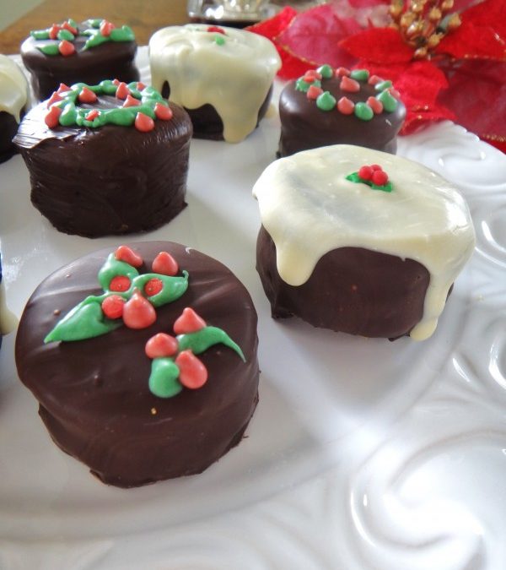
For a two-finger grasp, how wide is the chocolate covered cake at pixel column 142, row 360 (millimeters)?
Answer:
51mm.
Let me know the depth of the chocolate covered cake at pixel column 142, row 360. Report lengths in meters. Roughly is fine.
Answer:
0.17m.
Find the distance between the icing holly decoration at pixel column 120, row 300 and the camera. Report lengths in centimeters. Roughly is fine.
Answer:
18cm.
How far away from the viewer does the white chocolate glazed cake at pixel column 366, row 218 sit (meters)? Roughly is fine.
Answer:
0.21m.
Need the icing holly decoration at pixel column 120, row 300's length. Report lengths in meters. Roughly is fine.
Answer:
0.03m.
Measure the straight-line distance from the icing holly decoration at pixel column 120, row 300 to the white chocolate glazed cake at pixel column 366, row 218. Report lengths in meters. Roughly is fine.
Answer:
0.06m.
